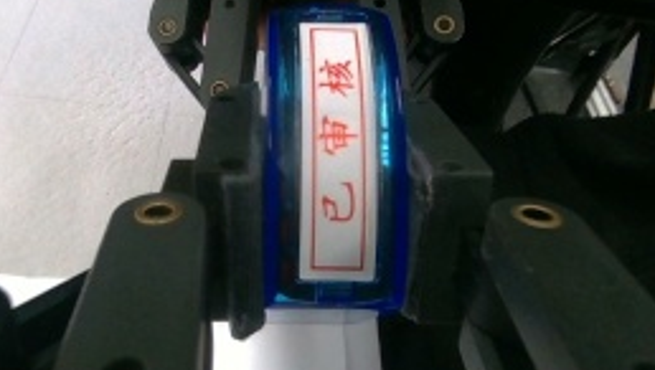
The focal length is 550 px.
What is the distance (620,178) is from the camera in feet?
1.08

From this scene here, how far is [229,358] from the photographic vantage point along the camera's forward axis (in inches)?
8.79

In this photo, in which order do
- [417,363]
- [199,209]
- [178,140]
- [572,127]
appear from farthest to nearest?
[572,127] → [178,140] → [417,363] → [199,209]

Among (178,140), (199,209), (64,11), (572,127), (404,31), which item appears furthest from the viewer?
(572,127)

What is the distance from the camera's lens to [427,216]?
0.288ft

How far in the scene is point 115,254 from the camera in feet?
0.22

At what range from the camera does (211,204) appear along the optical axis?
8.4cm

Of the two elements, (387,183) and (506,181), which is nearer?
(387,183)

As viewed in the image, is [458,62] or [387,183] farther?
[458,62]

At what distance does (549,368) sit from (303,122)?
0.179 feet

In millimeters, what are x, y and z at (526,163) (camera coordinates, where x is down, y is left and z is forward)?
(-13, -118, 342)

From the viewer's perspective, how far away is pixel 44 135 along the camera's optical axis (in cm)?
26.8

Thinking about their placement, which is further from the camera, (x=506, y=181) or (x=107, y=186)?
(x=506, y=181)

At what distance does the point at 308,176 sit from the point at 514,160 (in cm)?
27.4

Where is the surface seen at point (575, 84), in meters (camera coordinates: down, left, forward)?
(-0.162, -0.397, 0.926)

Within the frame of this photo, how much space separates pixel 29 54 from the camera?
0.979 feet

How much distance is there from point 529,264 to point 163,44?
0.11m

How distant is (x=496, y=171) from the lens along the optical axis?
336 millimetres

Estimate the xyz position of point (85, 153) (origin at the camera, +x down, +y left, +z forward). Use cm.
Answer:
(-1.6, 12.2, 26.7)

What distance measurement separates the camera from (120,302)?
2.35 inches

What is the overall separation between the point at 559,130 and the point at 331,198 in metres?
0.30

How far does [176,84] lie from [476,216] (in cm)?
25.4

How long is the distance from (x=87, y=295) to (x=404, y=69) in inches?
4.51
